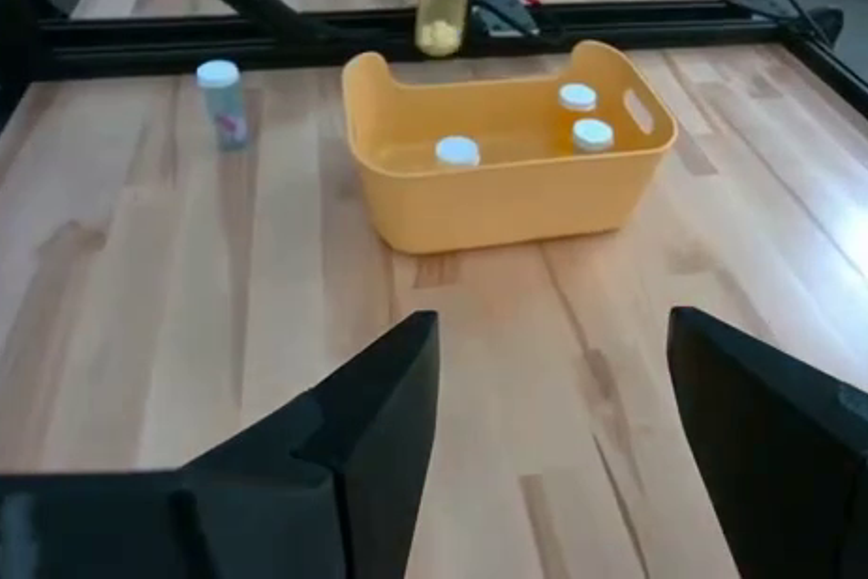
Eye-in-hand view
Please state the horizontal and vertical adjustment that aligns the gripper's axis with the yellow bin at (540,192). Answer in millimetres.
Move the gripper 6 millimetres right and 49 millimetres down.
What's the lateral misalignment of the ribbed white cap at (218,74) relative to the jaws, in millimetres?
It comes to 215 millimetres left.
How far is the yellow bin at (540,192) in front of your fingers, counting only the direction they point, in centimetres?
Something like 25.6 centimetres.
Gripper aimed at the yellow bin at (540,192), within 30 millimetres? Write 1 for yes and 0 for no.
0
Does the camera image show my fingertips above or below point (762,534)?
In the camera image, the fingertips are above point (762,534).
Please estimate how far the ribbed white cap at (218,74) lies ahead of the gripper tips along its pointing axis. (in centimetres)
About 34.4 centimetres along the axis.
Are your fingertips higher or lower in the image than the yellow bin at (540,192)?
The fingertips are lower in the image.
